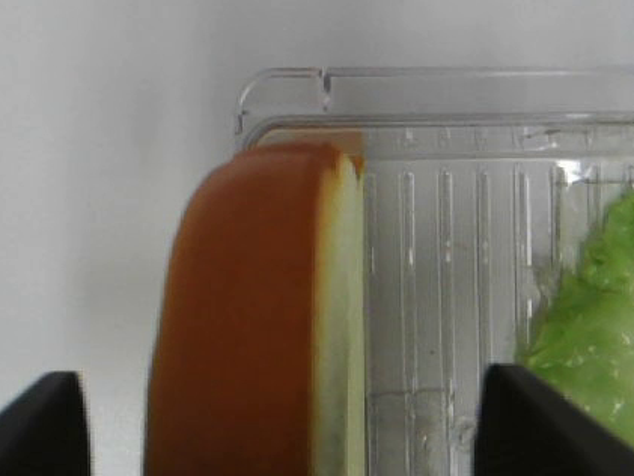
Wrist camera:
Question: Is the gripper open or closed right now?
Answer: It looks open

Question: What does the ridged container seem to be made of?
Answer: Clear plastic

Question: What's the camera depth reading for the spot at pixel (317, 374)? Report lengths in mm. Reply in plain English.
Answer: From the viewpoint of this photo, the spot at pixel (317, 374) is 78 millimeters away.

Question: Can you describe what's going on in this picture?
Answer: A piece of bread with a brown crust and a pale cut side is seen up close, at the edge of a clear, ridged plastic container on a pale surface. Something green and leafy, like lettuce, sits at the right. Two blurry dark shapes, probably the gripper's fingers, poke in from the bottom corners.

Question: How far away does the bread slice near (255, 396) sit from the point where this was shot? Report lengths in mm. Reply in plain English.
Answer: The distance between the lens and the bread slice near (255, 396) is 75 millimeters.

